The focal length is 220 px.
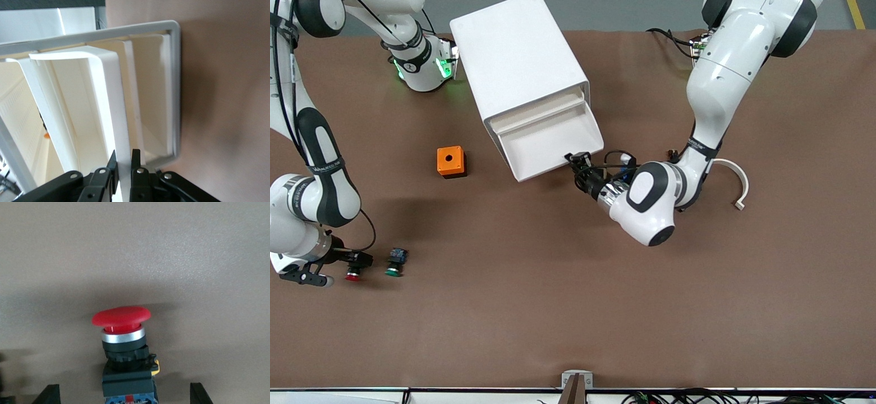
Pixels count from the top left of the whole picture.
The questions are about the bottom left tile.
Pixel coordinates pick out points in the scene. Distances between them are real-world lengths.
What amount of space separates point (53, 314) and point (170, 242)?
103mm

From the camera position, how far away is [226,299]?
165 mm

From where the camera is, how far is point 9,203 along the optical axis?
16.3 centimetres

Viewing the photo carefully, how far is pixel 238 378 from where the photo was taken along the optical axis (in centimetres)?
17.0

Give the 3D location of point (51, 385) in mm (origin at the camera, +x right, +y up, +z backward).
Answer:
(-55, -54, -145)

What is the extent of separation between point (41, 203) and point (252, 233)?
155mm

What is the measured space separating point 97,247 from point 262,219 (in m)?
0.122

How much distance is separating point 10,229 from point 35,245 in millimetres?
22

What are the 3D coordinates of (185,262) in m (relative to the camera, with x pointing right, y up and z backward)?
(0.037, 0.030, -0.163)

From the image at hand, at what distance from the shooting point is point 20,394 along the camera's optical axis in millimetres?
177

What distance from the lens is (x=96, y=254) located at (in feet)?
0.541

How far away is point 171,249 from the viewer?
163 millimetres

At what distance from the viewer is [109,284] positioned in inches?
6.57

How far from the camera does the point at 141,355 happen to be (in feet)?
0.501
